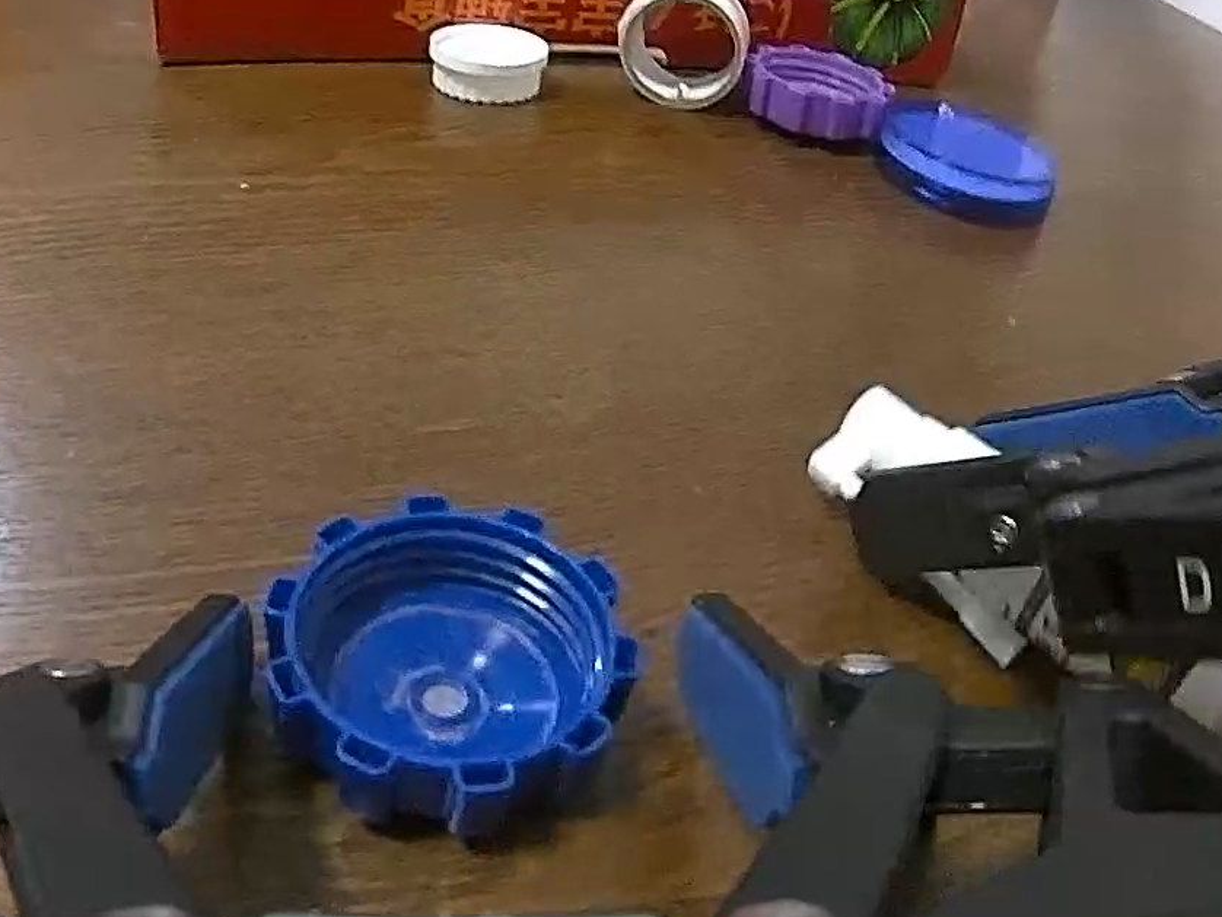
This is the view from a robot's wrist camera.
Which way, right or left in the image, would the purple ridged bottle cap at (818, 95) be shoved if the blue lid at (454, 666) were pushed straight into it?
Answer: Right
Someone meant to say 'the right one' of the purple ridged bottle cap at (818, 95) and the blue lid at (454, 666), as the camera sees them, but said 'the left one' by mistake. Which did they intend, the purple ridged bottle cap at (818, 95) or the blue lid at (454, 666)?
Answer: The purple ridged bottle cap
